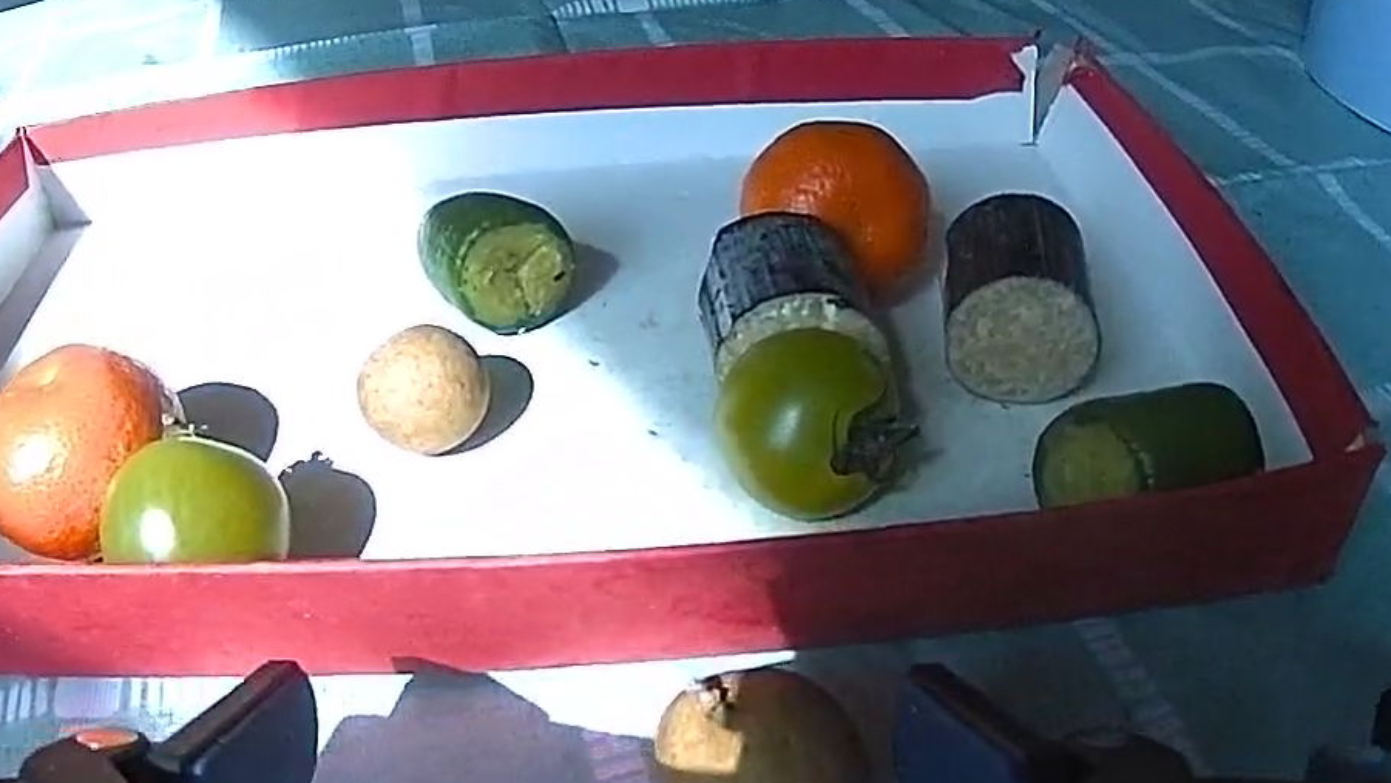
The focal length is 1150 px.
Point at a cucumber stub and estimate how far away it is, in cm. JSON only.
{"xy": [497, 258], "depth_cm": 25.3}
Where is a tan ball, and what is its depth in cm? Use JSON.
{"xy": [420, 389], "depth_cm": 22.1}
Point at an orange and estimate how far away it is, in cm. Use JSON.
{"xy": [62, 444], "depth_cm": 19.5}
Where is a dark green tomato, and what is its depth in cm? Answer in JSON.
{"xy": [814, 425], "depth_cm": 19.7}
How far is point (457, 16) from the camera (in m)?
0.463
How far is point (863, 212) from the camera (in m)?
0.245
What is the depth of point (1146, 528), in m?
0.170
